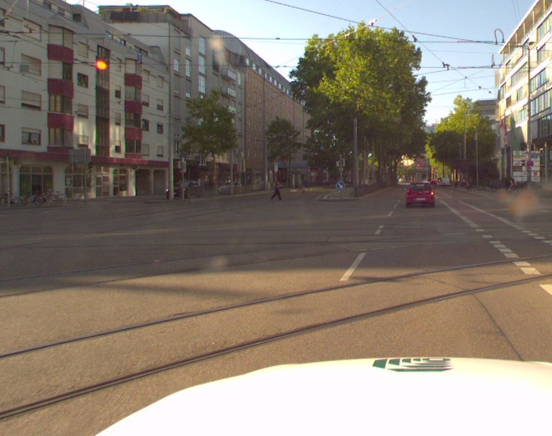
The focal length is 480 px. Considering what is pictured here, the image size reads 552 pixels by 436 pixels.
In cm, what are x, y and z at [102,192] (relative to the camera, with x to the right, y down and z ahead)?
(-1579, -274, 5248)

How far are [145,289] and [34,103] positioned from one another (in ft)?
133

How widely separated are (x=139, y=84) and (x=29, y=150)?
53.3 feet

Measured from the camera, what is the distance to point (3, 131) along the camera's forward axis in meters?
40.7

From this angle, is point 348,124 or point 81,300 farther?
point 348,124

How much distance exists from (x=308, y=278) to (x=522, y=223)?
1078 cm

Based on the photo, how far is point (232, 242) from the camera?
13.0m

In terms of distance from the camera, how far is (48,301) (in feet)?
23.8

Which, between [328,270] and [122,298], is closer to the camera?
[122,298]

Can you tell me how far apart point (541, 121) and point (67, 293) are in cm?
6329

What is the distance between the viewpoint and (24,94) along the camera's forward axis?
42.4 meters

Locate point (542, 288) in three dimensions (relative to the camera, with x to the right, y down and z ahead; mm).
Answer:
(3738, 1018, 6096)

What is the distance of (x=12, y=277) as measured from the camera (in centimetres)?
952

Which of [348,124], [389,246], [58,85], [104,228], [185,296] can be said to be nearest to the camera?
[185,296]

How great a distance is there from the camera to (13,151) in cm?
3983

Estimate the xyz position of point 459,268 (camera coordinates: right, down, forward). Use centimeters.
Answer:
(324, 91, 803)

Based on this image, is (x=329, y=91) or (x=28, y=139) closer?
(x=28, y=139)

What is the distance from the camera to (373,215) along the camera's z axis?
68.3 ft

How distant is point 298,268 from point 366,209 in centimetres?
1686

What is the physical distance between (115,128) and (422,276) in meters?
50.4

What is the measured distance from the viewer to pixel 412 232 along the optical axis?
536 inches

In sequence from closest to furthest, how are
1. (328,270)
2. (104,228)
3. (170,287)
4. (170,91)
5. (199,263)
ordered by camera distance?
(170,287), (328,270), (199,263), (104,228), (170,91)

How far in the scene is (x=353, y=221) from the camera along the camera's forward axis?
17.8 metres
